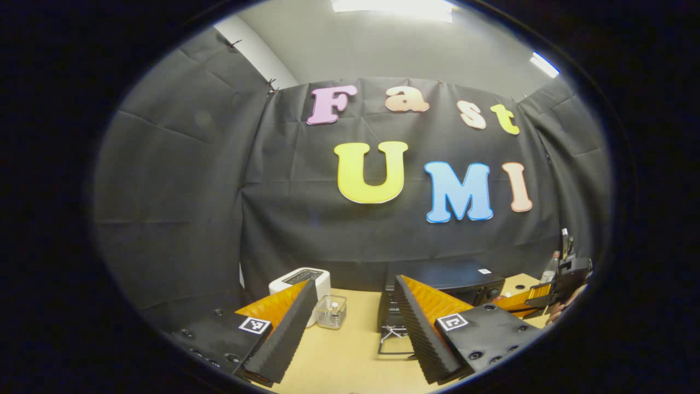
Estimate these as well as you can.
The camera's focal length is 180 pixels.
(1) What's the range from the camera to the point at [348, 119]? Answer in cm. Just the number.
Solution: 90.4
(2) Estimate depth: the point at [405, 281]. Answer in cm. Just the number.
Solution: 13.5
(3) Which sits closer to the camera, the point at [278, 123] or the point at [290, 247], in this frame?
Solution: point at [290, 247]
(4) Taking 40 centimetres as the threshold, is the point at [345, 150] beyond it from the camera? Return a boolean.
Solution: true
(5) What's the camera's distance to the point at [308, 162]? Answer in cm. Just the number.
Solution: 85.2
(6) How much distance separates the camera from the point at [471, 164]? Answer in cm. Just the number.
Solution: 72.7
